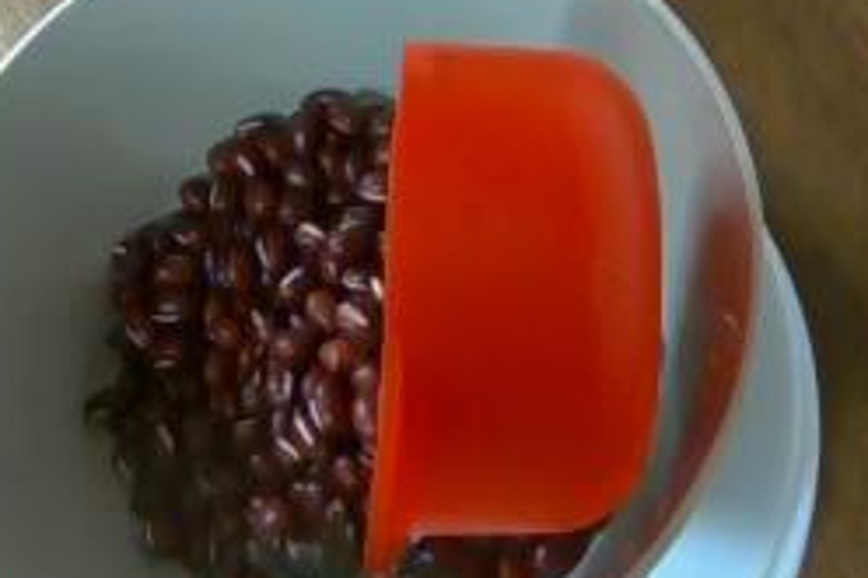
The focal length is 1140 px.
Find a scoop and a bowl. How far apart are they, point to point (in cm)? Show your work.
Scoop: at (526, 204), depth ≈ 11.2 cm
Bowl: at (260, 8), depth ≈ 19.0 cm
Gap in the image plane ≈ 4.7 cm
Depth gap = 19.0 − 11.2 = 7.8 cm
Straight-line distance = √(gap in the image plane² + depth gap²) = √(4.7² + 7.8²) = 9.1 cm
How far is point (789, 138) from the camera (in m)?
0.235
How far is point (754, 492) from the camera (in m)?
0.171
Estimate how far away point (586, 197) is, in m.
0.113
